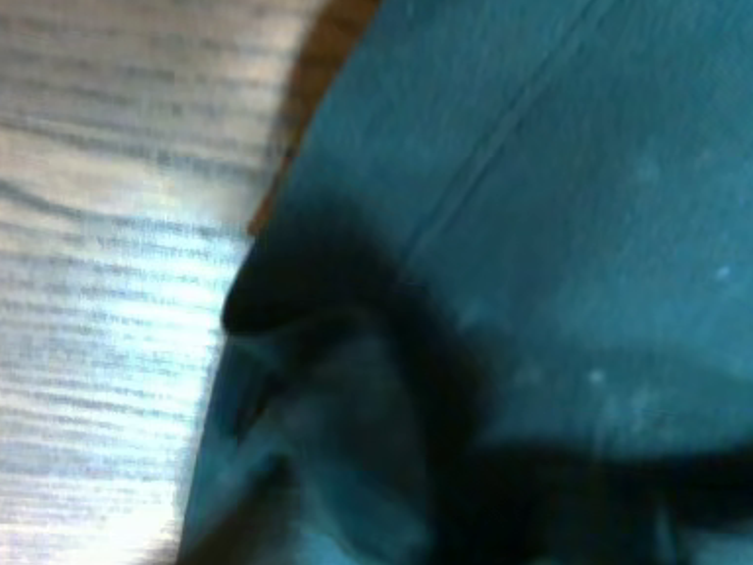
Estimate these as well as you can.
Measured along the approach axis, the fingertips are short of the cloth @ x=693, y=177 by 3.0 centimeters.
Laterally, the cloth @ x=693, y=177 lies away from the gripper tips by 4.5 centimeters to the right.
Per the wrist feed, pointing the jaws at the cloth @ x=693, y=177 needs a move up.
